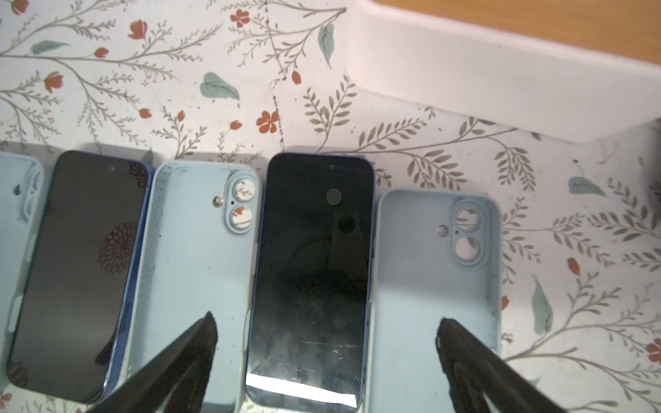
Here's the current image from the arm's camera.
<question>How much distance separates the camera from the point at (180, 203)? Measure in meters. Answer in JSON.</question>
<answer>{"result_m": 0.163}</answer>
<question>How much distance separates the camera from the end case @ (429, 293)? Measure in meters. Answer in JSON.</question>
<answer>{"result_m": 0.148}</answer>
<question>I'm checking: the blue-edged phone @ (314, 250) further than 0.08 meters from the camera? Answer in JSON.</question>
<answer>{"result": true}</answer>
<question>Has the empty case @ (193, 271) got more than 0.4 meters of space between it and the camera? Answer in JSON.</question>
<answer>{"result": false}</answer>
